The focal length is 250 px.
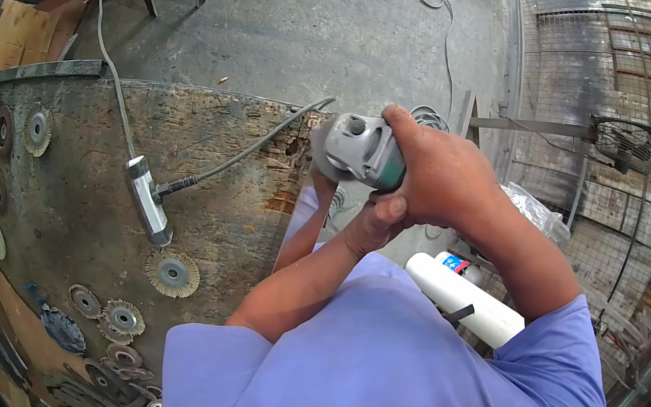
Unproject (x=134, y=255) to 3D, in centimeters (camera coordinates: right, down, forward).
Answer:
(-30.7, 8.6, 31.6)

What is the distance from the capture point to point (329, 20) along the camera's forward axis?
985 millimetres

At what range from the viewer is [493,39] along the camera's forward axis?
4.584 feet

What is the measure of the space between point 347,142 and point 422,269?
1438 mm

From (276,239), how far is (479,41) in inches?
77.45

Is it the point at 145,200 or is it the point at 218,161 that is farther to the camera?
the point at 218,161

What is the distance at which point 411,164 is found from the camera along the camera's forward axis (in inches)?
8.53

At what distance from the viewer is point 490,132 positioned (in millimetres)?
1597

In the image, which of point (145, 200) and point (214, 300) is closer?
point (145, 200)

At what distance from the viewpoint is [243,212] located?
0.368 metres

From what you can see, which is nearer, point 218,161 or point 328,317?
point 328,317

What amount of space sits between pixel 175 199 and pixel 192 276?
0.127m

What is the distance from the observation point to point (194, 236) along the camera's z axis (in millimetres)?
348

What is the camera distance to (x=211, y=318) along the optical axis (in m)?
0.400

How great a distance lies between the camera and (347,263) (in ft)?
1.054

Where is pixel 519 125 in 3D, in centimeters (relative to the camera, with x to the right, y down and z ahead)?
(114.0, -44.8, 111.2)

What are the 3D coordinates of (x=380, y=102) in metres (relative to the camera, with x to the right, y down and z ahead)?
(0.274, -0.505, 1.186)

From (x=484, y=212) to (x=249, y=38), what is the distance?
44.51 inches

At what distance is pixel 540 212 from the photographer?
1090 mm

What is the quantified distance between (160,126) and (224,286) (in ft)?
0.899

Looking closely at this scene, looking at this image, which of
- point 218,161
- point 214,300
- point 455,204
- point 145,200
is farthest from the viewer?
point 214,300

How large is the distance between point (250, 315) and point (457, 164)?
0.975 ft

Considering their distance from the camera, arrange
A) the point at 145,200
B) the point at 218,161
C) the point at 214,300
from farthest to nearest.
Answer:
the point at 214,300 → the point at 218,161 → the point at 145,200
